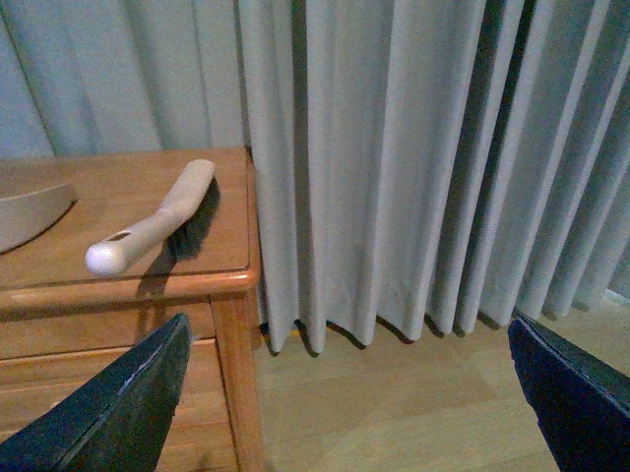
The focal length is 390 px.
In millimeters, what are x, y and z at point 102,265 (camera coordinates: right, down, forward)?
(-130, 15, 238)

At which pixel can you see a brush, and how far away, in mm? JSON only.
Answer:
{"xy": [147, 221], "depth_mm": 312}

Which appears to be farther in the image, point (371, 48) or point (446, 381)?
point (446, 381)

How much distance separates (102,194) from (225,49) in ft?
0.979

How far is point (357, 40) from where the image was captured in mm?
652

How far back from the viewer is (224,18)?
0.605 meters

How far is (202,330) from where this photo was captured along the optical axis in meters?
0.424

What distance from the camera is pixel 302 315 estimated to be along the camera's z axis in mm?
947

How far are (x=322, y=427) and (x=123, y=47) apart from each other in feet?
2.563

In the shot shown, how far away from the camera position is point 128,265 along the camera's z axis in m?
0.254

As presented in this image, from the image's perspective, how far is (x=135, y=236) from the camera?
0.274 m

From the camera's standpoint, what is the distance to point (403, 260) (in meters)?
0.891

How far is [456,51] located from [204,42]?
410 mm

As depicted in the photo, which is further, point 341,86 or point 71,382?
point 341,86

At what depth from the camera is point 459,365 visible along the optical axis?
3.039 feet

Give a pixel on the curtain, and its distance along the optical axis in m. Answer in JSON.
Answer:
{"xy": [414, 147], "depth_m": 0.751}

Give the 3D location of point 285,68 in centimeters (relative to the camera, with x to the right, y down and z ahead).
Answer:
(-4.8, -28.6, 64.8)

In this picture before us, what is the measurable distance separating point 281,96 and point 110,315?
17.80 inches
